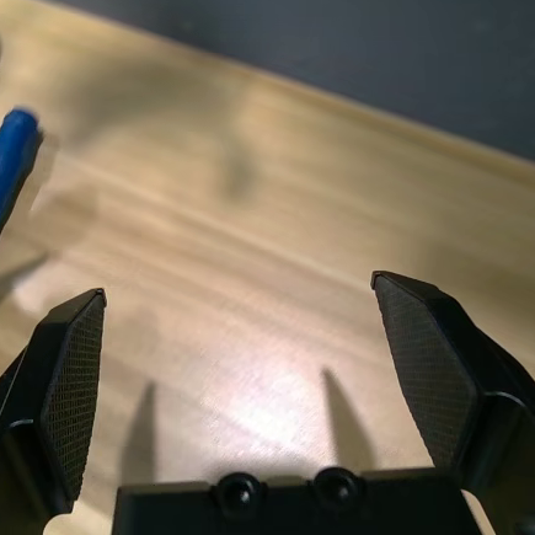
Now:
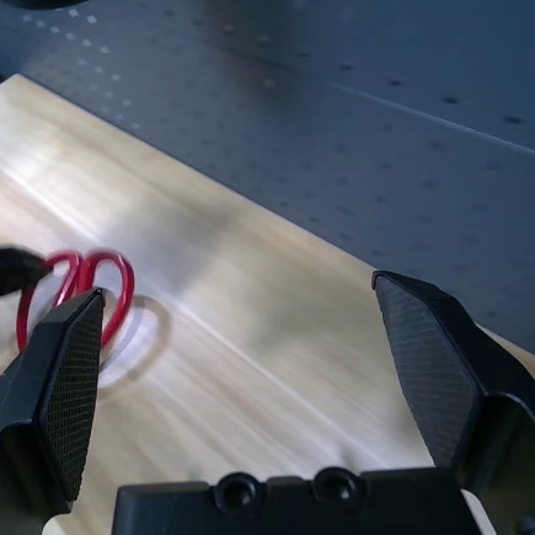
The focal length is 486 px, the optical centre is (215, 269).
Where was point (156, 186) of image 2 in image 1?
out of view
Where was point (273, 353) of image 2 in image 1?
[99, 148]
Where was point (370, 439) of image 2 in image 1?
[210, 205]
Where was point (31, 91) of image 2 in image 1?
out of view
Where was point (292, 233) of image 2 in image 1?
[100, 26]
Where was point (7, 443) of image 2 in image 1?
on the gripper
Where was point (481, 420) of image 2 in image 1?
on the gripper
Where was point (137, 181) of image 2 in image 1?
out of view
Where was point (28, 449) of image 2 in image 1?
on the gripper
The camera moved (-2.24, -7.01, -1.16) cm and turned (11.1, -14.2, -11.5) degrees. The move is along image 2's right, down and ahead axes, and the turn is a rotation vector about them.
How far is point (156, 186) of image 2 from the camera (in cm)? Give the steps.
Match in image 1: out of view, so can't triangulate
Depth by eye ≈ 39.8 cm
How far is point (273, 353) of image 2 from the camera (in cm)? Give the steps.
Match in image 1: (99, 148)
Lens distortion: small
Corrected for the turn = (99, 148) rotated by (-11.1, 14.2, 11.5) degrees = (238, 238)
Disparity in y = 238 − 353 = -115 px
Pixels from centre = 238 − 269 = -31 px
Depth = (focal length × move down − pixels from centre × move ahead) / disparity = (486 × (-7.01) − (-31) × (-1.16)) / (-115) = (-3406.86 − 35.96) / (-115) = -3442.82 / (-115) = 29.9 cm
